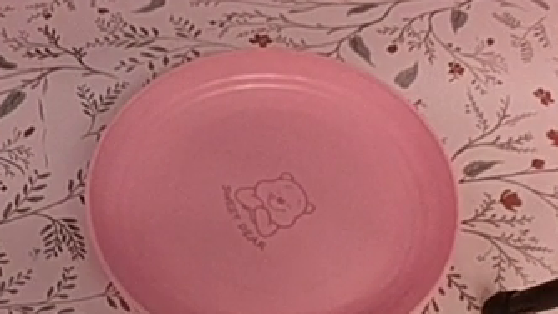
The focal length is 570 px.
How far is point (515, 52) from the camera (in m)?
0.395
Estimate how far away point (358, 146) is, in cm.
33.2
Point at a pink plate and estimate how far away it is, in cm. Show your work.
Position in the image: (271, 194)
Edges: (89, 203), (456, 203)
Apparent span = 456 - 89 = 367 px
Real span: about 19.5 cm
Distance from the camera = focal length * real span / apparent span = 570 * 19.5 / 367 = 30.3 cm
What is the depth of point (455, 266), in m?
0.296
